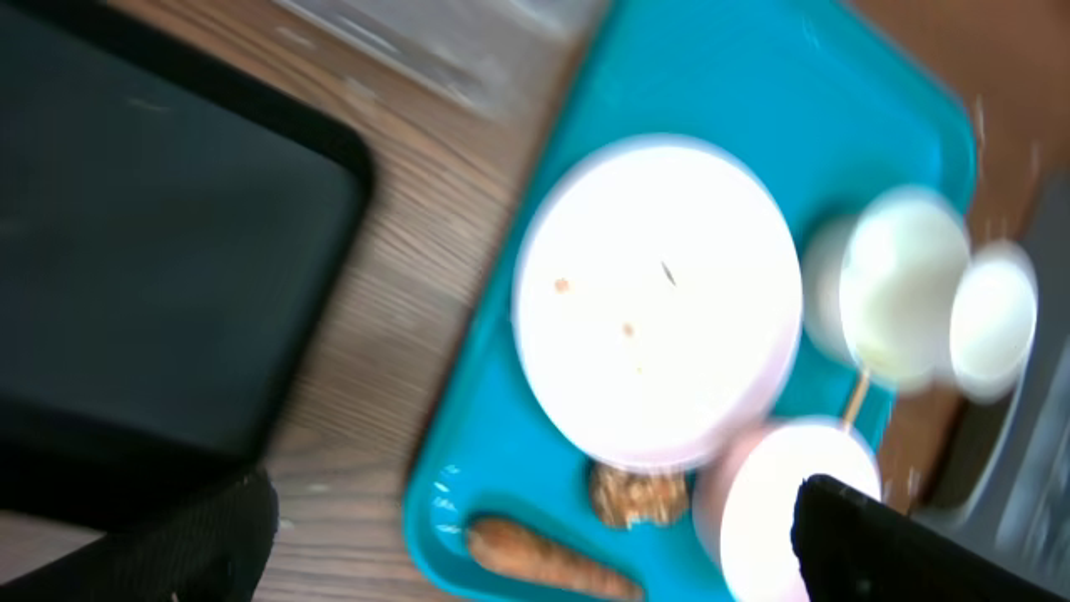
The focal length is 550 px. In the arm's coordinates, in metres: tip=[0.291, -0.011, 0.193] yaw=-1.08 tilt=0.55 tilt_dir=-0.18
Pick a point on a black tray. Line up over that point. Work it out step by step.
Black tray: pixel (151, 251)
Spot straight below the gripper: (398, 353)
Gap right in the picture ≈ -0.109 m
Gap up in the picture ≈ 0.049 m
Picture right, in the arm's axes = (cos(yaw), sin(yaw)) = (cos(-1.08), sin(-1.08)) = (0.471, -0.882)
Picture up, in the arm's axes = (-sin(yaw), cos(yaw)) = (0.882, 0.471)
Move = gap right × picture right + gap up × picture up = -0.109 × (0.471, -0.882) + 0.049 × (0.882, 0.471) = (-0.008, 0.119) m
Goal = tip + move = (0.291, -0.011) + (-0.008, 0.119) = (0.283, 0.108) m
Distance to move = √((-0.008)² + 0.119²) = 0.119 m
Lined up before the move (within 0.02 m)? 0.119 ≥ 0.02, so no
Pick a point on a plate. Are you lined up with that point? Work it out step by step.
Plate: pixel (656, 301)
Spot straight below the gripper: (398, 353)
Gap right in the picture ≈ 0.146 m
Gap up in the picture ≈ 0.027 m
Picture right, in the arm's axes = (cos(yaw), sin(yaw)) = (cos(-1.08), sin(-1.08)) = (0.471, -0.882)
Picture up, in the arm's axes = (-sin(yaw), cos(yaw)) = (0.882, 0.471)
Move = gap right × picture right + gap up × picture up = 0.146 × (0.471, -0.882) + 0.027 × (0.882, 0.471) = (0.093, -0.116) m
Goal = tip + move = (0.291, -0.011) + (0.093, -0.116) = (0.384, -0.127) m
Distance to move = √(0.093² + (-0.116)²) = 0.149 m
Lined up (within 0.02 m)? 0.149 ≥ 0.02, so no
